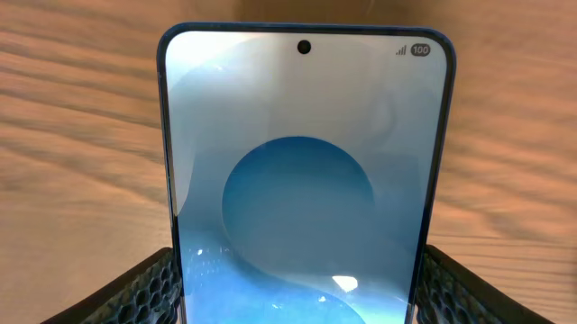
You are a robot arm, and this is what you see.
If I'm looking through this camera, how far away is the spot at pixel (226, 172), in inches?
3.2 inches
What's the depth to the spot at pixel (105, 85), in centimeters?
13.0 centimeters
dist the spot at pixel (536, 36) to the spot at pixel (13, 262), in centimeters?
27.0 centimeters
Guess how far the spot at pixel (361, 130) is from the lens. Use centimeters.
7.6 centimeters
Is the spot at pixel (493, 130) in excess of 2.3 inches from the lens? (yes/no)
Yes
